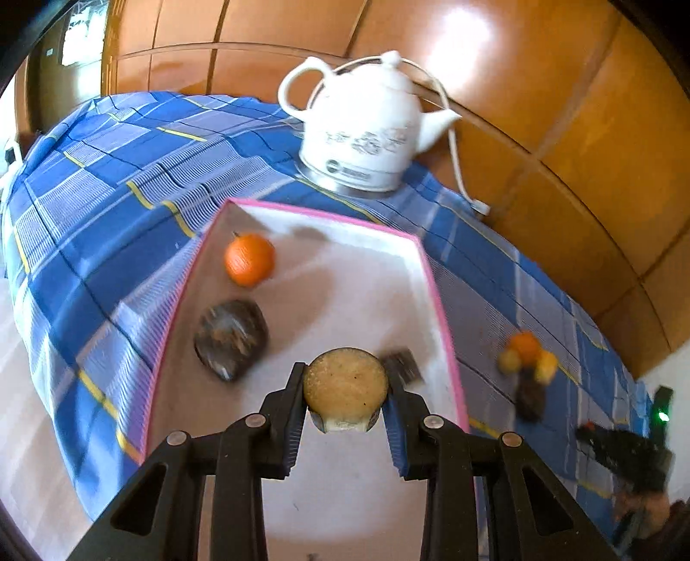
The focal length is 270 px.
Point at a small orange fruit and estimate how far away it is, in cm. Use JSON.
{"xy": [250, 254], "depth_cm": 17.1}
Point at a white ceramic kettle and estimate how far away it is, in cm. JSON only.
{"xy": [367, 125], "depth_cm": 24.6}
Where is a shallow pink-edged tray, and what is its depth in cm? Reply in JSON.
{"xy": [348, 283], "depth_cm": 22.6}
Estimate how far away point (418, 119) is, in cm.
25.8
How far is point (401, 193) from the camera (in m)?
0.366
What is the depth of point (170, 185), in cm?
23.6
